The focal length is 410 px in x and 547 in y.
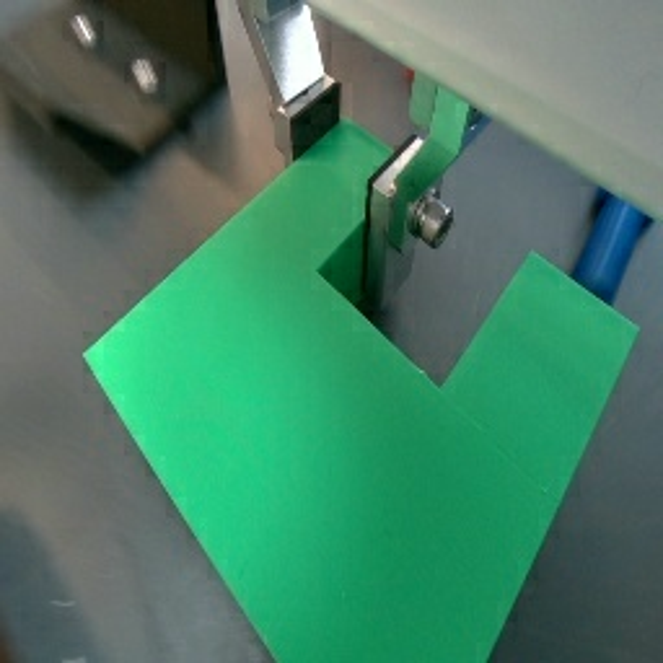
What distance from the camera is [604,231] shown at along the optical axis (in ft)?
0.497

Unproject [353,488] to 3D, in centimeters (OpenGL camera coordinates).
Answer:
(0.7, -2.8, -9.5)

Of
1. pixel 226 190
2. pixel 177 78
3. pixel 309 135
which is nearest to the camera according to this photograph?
pixel 309 135

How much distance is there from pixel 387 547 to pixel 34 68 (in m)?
0.239

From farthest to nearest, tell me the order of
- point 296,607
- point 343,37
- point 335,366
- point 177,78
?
point 343,37
point 177,78
point 335,366
point 296,607

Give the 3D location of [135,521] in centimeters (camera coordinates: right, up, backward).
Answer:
(-5.7, -4.4, -12.2)

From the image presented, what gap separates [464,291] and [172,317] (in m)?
0.108

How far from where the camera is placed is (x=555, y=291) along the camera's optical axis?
11.6 cm

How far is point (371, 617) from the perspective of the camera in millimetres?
84

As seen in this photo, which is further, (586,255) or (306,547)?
(586,255)

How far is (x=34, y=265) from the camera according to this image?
0.163 meters

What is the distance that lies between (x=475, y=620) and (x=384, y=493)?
2.6cm

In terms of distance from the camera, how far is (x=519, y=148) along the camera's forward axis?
0.194 m

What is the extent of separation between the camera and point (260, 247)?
0.412 feet

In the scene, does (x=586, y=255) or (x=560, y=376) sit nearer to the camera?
(x=560, y=376)

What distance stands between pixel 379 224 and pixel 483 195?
8.1 cm

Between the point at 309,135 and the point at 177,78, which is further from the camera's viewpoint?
the point at 177,78

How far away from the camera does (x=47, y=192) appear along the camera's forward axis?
0.180 meters

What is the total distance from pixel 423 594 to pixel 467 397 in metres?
0.038

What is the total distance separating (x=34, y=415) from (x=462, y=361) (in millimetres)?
139

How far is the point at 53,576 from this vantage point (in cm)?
11.6

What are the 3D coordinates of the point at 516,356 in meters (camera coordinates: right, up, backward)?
(0.051, -0.005, -0.108)

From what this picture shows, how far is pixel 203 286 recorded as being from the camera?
0.393 feet
